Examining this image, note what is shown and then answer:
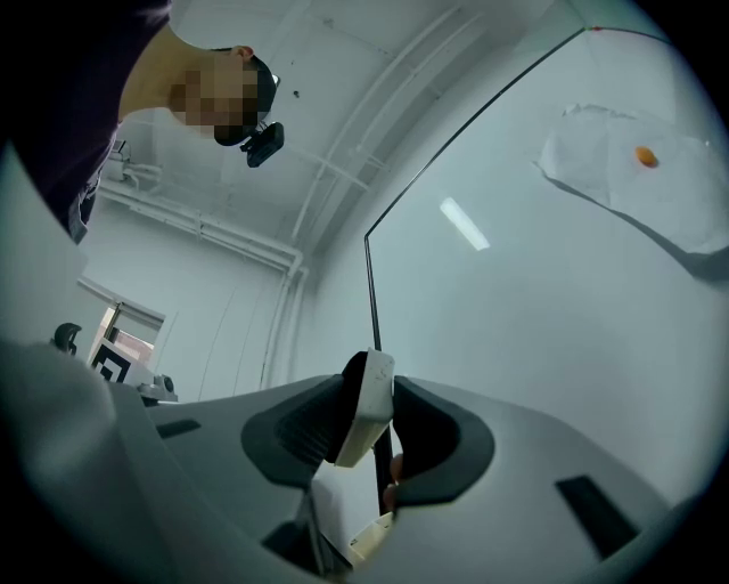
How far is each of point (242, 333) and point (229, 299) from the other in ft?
1.421

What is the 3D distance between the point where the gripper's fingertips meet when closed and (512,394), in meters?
0.187

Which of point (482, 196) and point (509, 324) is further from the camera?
point (482, 196)

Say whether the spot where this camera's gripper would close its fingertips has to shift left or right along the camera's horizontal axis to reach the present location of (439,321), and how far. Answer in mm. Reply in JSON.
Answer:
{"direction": "right", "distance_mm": 126}

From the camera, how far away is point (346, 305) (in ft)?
4.626

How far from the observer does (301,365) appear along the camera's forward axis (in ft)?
5.578

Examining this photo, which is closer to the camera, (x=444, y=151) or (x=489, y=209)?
(x=489, y=209)

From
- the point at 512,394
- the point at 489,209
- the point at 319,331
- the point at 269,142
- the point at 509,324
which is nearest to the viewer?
the point at 269,142

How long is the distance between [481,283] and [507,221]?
0.343 feet

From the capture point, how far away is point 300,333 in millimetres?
1906

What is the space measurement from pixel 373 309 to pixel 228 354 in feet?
5.652

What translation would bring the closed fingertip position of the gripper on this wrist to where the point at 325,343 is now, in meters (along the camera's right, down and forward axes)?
(-0.370, 0.431, 1.424)

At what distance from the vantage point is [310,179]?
78.37 inches

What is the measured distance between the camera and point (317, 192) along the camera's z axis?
2.122m

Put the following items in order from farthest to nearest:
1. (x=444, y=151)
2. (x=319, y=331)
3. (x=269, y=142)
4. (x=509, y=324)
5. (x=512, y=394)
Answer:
(x=319, y=331), (x=444, y=151), (x=509, y=324), (x=512, y=394), (x=269, y=142)

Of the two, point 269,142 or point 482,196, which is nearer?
point 269,142

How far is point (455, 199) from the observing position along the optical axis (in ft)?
1.005

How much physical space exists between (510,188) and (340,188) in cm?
211.3

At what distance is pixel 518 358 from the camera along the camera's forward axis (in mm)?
151

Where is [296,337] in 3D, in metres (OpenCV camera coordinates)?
(-0.793, 0.522, 1.858)

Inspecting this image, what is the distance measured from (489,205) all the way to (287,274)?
7.479 feet

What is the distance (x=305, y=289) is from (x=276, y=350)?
94.3cm

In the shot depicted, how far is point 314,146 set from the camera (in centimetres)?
166.7

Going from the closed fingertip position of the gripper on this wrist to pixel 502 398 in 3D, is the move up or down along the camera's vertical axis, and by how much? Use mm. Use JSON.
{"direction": "down", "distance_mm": 71}

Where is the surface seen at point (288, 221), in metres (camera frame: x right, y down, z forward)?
(-1.194, -1.079, 2.425)

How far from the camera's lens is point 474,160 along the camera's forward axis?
28.0 centimetres

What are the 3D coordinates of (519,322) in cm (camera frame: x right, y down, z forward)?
(18.4, 3.7, 16.3)
